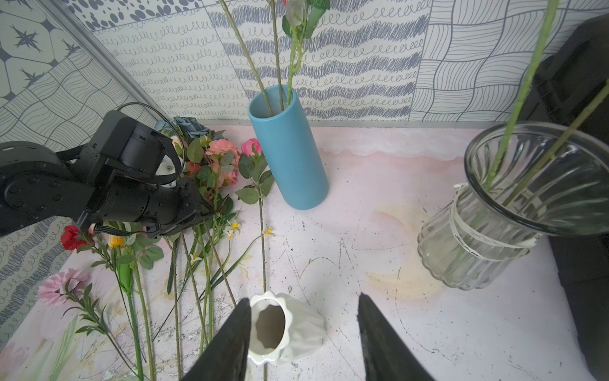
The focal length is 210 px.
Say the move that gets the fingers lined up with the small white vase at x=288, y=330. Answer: 0.012 m left, then 0.090 m down.
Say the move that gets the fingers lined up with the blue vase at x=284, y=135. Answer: 0.026 m left, then 0.016 m up.
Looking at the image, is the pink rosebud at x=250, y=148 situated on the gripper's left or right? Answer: Left.
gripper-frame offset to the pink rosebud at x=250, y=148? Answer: 0.124 m left, then 0.062 m down, then 0.423 m forward.
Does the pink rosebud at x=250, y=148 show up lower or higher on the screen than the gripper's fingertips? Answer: Higher.
